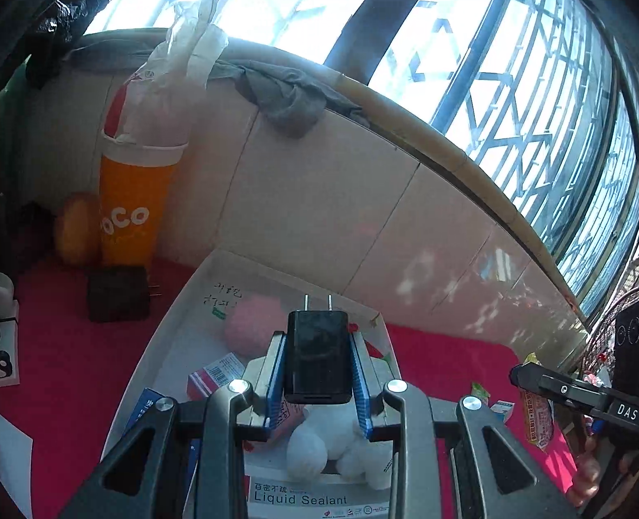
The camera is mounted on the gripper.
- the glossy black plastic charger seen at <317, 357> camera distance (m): 0.107
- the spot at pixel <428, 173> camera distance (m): 0.295
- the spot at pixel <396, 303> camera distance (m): 0.407
